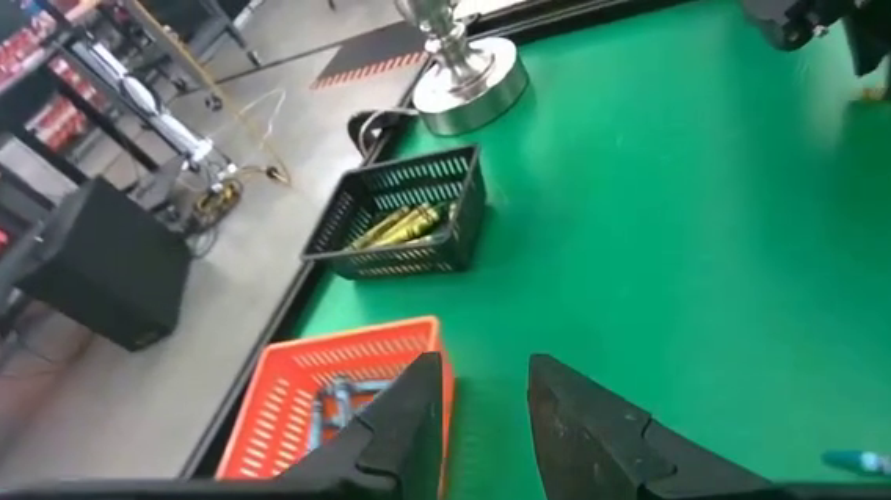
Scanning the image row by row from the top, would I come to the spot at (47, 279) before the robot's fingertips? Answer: Yes
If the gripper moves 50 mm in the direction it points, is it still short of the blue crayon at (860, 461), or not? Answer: Yes
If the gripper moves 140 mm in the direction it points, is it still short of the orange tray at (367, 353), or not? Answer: Yes
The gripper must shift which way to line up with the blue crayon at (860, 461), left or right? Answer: Right
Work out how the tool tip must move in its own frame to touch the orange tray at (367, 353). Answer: 6.3 cm left; 11.4 cm down; 22.9 cm forward
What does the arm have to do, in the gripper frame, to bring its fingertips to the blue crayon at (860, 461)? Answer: 17.8 cm right; 9.6 cm down; 9.0 cm forward
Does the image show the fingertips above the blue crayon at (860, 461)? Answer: Yes
